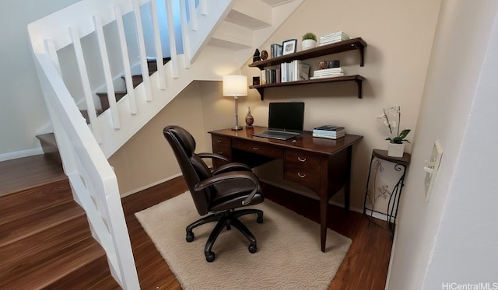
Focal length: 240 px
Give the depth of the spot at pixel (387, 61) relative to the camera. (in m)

1.842 m

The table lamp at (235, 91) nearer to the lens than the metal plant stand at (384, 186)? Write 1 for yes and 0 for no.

0

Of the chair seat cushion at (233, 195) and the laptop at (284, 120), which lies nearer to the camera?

The chair seat cushion

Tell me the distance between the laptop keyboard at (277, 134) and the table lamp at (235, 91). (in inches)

27.8 in

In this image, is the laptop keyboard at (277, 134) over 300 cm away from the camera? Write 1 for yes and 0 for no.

0

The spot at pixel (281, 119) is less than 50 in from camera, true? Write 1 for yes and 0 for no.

0

